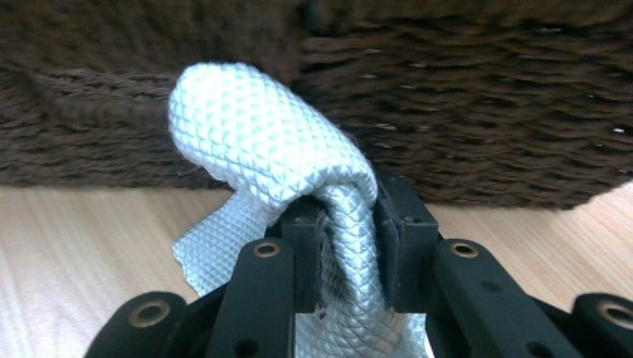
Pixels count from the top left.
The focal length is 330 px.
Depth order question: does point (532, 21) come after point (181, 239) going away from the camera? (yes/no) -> no
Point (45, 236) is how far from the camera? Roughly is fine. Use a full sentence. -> As far as I can tell, point (45, 236) is 0.16 m from the camera.
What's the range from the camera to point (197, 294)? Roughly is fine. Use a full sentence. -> Along the camera's viewing axis, point (197, 294) is 0.14 m out.
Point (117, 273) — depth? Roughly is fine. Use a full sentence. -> Point (117, 273) lies at roughly 0.15 m from the camera.
